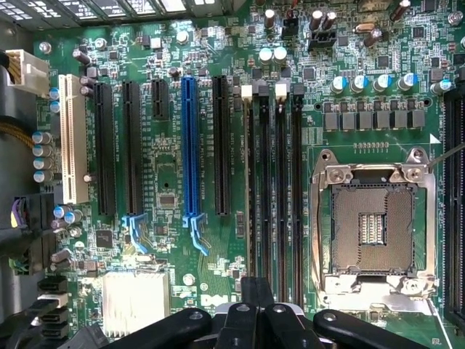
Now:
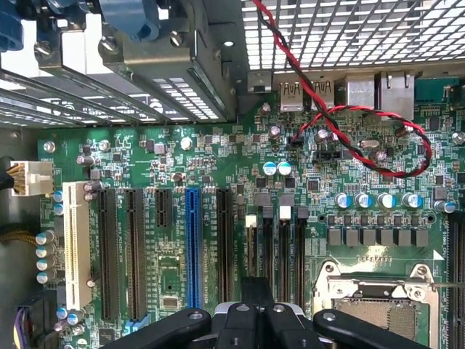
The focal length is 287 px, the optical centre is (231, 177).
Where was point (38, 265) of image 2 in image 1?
[34, 164]
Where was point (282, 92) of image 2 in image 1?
out of view
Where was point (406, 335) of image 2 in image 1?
[404, 220]
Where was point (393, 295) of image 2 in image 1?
[390, 180]
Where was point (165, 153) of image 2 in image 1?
[161, 48]
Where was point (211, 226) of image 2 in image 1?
[208, 120]
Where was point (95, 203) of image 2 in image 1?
[92, 101]
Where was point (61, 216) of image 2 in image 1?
[57, 113]
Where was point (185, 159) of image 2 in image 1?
[181, 54]
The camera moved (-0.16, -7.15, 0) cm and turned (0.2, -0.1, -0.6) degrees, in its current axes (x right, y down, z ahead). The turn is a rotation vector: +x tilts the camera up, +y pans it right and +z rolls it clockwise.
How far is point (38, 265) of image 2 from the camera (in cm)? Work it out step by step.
Same point in image 1: (34, 164)
Lens distortion: small
Corrected for the turn = (34, 164) rotated by (-0.2, 0.1, 0.6) degrees = (35, 163)
Parallax in y = 163 - 265 = -102 px
Pixels from centre = 163 - 177 = -14 px
Depth = (focal length × move down - pixels from centre × move ahead) / parallax = (287 × (-7.15) - (-14) × 0) / (-102) = (-2052.05 - 0) / (-102) = -2052.05 / (-102) = 20.1 cm
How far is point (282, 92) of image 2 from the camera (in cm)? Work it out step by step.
Same point in image 1: out of view, so can't triangulate
Depth by eye ≈ 17.0 cm
